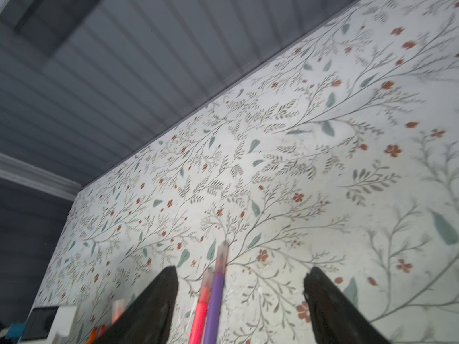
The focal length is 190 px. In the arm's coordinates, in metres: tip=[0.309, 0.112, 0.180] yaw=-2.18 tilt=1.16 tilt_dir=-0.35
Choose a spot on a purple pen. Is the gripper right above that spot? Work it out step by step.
Purple pen: pixel (214, 306)
Spot straight below the gripper: (317, 298)
Gap right in the picture ≈ -0.131 m
Gap up in the picture ≈ -0.003 m
Picture right, in the arm's axes = (cos(yaw), sin(yaw)) = (cos(-2.18), sin(-2.18)) = (-0.572, -0.820)
Picture up, in the arm's axes = (-sin(yaw), cos(yaw)) = (0.820, -0.572)
Move = gap right × picture right + gap up × picture up = -0.131 × (-0.572, -0.820) + (-0.003) × (0.820, -0.572) = (0.072, 0.109) m
Target = tip + move = (0.309, 0.112) + (0.072, 0.109) = (0.381, 0.221) m
Distance to move = √(0.072² + 0.109²) = 0.131 m
Lined up (within 0.02 m)? 0.131 ≥ 0.02, so no
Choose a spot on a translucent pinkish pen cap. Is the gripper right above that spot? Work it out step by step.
Translucent pinkish pen cap: pixel (224, 247)
Spot straight below the gripper: (317, 298)
Gap right in the picture ≈ -0.119 m
Gap up in the picture ≈ 0.064 m
Picture right, in the arm's axes = (cos(yaw), sin(yaw)) = (cos(-2.18), sin(-2.18)) = (-0.572, -0.820)
Picture up, in the arm's axes = (-sin(yaw), cos(yaw)) = (0.820, -0.572)
Move = gap right × picture right + gap up × picture up = -0.119 × (-0.572, -0.820) + 0.064 × (0.820, -0.572) = (0.121, 0.061) m
Target = tip + move = (0.309, 0.112) + (0.121, 0.061) = (0.430, 0.173) m
Distance to move = √(0.121² + 0.061²) = 0.136 m
Lined up (within 0.02 m)? 0.136 ≥ 0.02, so no
